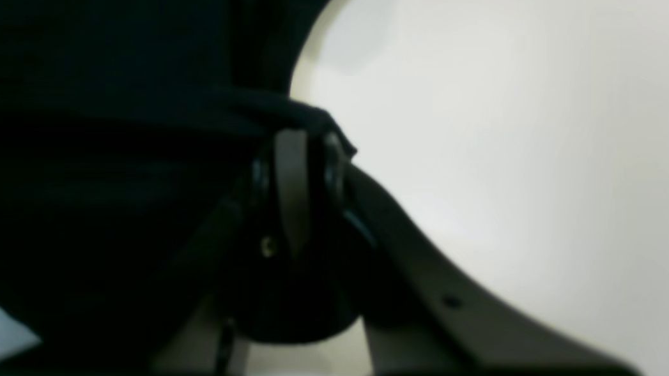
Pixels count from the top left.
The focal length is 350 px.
Q: How far is point column 573, row 304 from where the picture was taken, in centimeters?
A: 22.4 cm
Q: What's the range from the camera to point column 421, row 37, in centimeters?
A: 25.3 cm
Q: How much distance lies between point column 635, row 233 and point column 421, row 37, point to point, in centimeters?
A: 19.6 cm
Q: Point column 581, row 13 from point column 561, row 150, distance, in centimeters?
A: 12.8 cm
Q: In this picture, how far from the camera is point column 546, row 279, in centimeters?
A: 22.5 cm
Q: Looking at this photo, what's the depth of point column 635, row 233, in centimeters?
A: 24.6 cm
